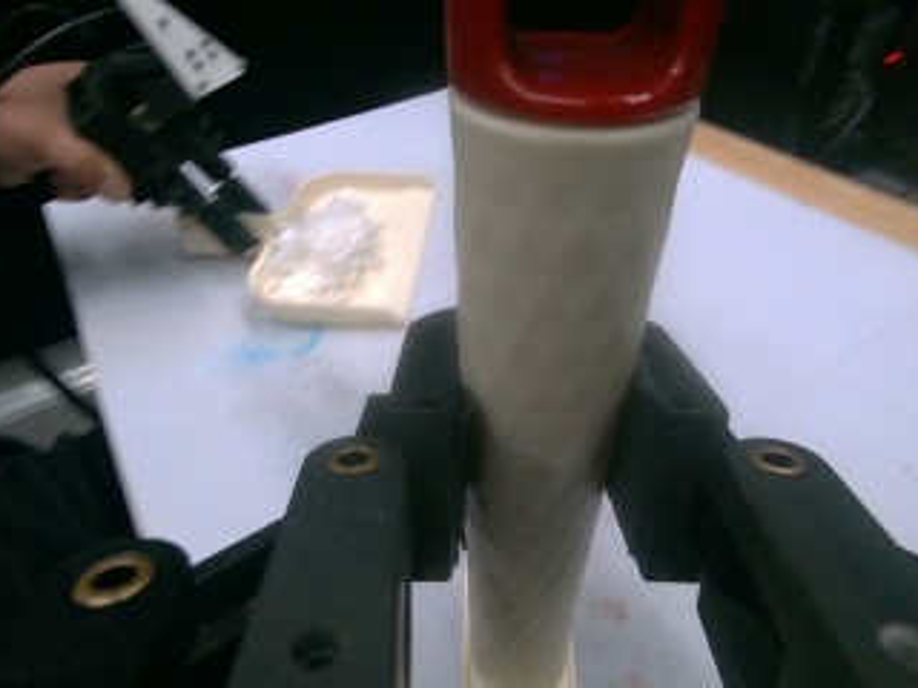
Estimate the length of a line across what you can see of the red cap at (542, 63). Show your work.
Physical span: about 2.5 cm
Endpoints: (448, 63), (707, 63)
Span in the image = 707 - 448 = 259 px
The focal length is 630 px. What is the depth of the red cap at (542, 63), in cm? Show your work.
Distance from the camera = focal length * physical span / span in the image = 630 * 2.5 / 259 = 6.1 cm
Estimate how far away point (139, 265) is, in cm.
45.2
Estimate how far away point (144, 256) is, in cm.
46.0
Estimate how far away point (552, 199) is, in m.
0.064
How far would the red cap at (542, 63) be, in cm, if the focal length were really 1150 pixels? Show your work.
Distance from the camera = focal length * physical span / span in the image = 1150 * 2.5 / 259 = 11.1 cm
